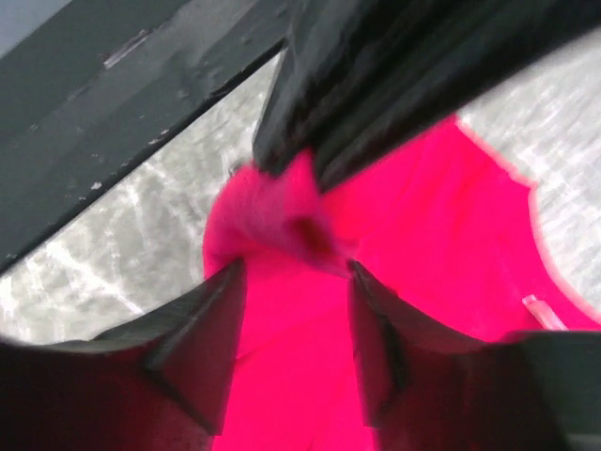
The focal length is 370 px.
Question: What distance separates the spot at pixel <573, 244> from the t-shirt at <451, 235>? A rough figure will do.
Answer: 4 inches

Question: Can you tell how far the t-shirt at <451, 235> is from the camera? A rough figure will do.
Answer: 10 inches

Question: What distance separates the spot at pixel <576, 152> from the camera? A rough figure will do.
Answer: 11 inches

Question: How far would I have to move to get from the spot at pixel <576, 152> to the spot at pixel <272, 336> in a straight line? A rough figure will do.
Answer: 10 inches

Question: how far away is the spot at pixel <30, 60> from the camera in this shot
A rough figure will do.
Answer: 10 inches

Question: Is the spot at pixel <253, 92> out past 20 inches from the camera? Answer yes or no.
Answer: no

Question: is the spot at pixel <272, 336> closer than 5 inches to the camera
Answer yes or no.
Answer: no

